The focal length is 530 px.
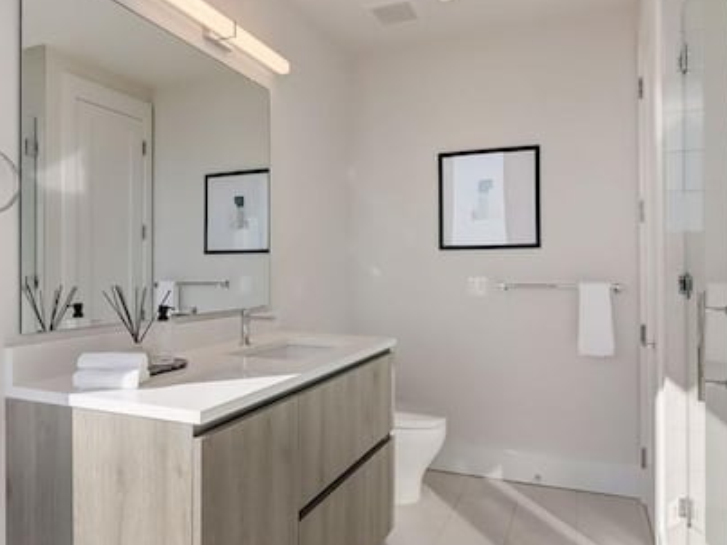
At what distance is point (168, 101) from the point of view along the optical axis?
6.26 ft

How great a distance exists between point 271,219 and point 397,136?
3.83ft

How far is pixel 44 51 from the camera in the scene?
1466mm

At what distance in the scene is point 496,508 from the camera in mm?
2624

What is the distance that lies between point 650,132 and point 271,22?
1793 mm

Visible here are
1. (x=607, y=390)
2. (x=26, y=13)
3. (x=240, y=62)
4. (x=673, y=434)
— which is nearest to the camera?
(x=26, y=13)

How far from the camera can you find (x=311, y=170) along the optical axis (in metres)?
2.89

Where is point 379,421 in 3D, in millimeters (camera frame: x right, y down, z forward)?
(62, 580, 2057)

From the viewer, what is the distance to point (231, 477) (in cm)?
120

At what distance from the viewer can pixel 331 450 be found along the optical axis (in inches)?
65.4

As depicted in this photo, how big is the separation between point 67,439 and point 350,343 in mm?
1105

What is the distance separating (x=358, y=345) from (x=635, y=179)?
1.78 m

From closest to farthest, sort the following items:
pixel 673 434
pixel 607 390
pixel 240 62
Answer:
pixel 673 434
pixel 240 62
pixel 607 390

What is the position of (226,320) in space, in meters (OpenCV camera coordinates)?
(-0.57, 0.20, 2.18)

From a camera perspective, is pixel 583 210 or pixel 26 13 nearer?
pixel 26 13

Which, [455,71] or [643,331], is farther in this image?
[455,71]

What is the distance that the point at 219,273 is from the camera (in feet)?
7.02

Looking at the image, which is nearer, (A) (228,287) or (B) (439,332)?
(A) (228,287)

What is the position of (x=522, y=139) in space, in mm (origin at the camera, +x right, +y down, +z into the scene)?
(885, -738, 3004)

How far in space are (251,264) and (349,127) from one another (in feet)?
4.61

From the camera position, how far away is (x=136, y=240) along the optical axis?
177 centimetres

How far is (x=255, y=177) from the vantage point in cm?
236

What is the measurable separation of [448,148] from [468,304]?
3.02 ft
